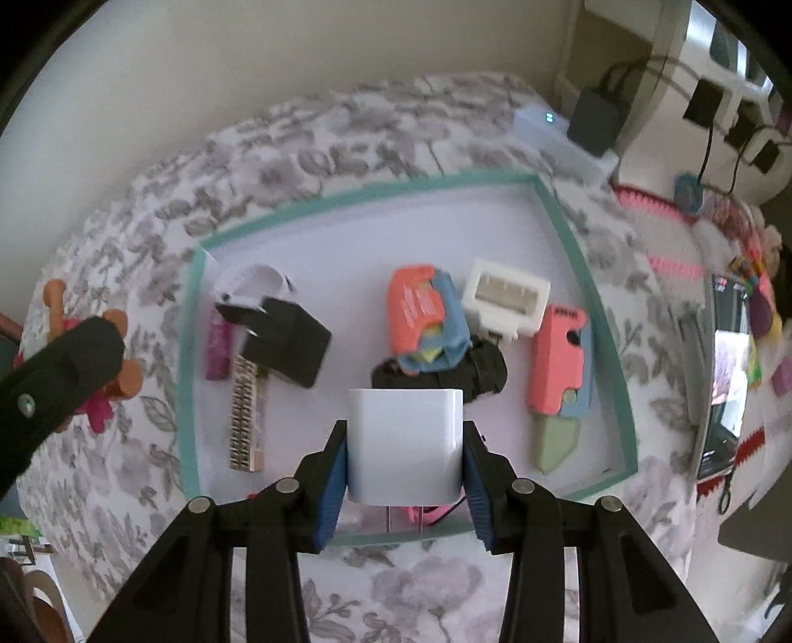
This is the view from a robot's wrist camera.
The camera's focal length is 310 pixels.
I'm about to grab the white charger block located at (405, 445). How wide is it?
4.0cm
How far from the camera would you say the white charger block located at (405, 445) is?
9.9cm
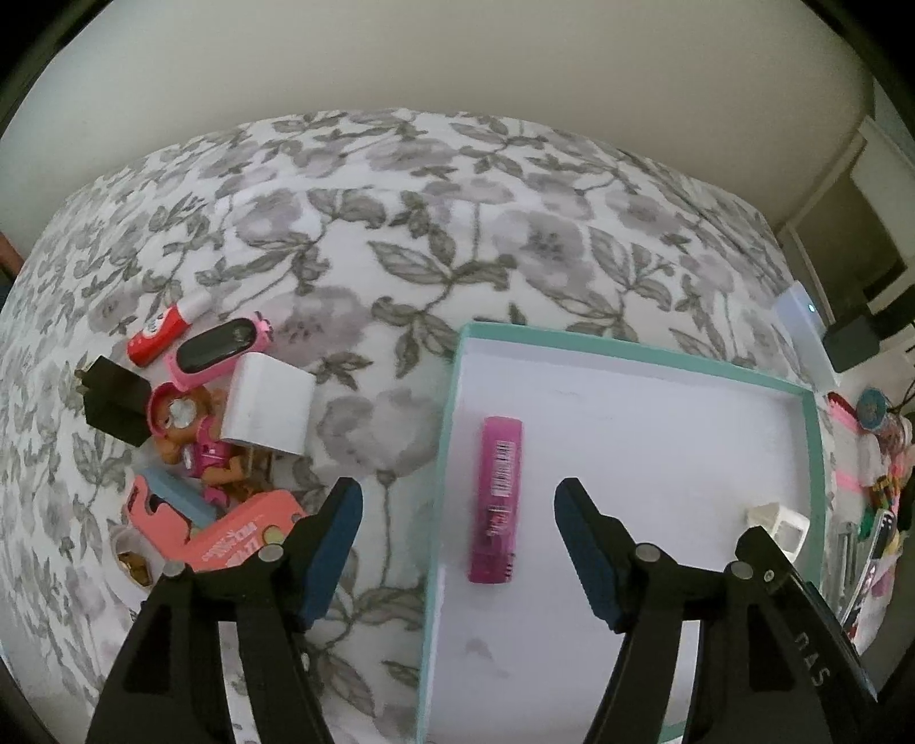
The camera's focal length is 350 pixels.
I'm about to grab the pink tube located at (496, 499). How wide is it?
2.0cm
How far from the camera would you say the pink tube located at (496, 499) is?
15.9cm
